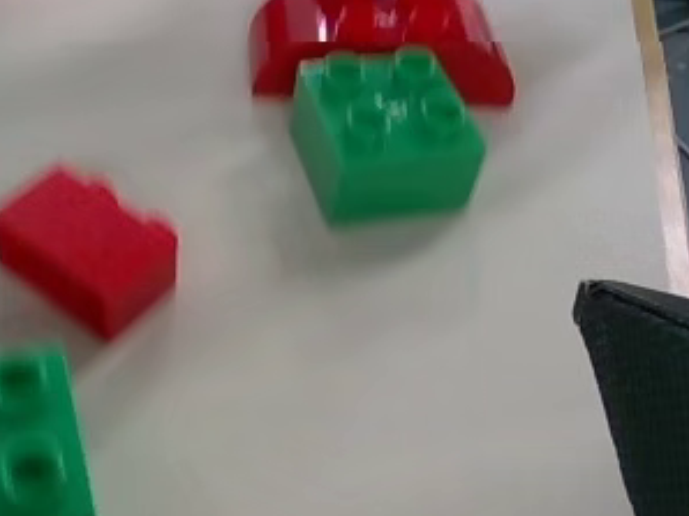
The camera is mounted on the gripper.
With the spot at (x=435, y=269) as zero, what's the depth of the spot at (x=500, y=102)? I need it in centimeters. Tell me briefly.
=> About 3.7 cm.
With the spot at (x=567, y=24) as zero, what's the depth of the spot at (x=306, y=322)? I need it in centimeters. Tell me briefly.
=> About -7.1 cm.
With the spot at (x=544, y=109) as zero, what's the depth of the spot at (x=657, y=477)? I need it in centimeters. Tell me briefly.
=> About -13.9 cm.
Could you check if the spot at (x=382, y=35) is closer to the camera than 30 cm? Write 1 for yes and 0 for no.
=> 1
